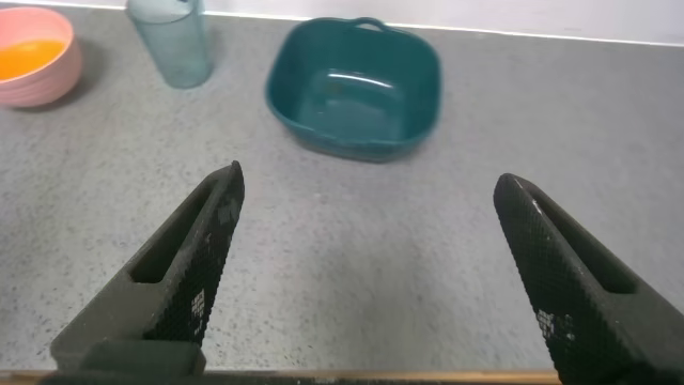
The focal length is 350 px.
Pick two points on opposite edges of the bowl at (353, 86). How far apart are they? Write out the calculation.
True span ≈ 21.1 cm
Opposite edges: (271, 70), (438, 103)
Span in pixels = √((438 − 271)² + (103 − 70)²) = 170 px
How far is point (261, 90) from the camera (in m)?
0.52
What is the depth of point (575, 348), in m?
0.08
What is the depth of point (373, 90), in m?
0.53
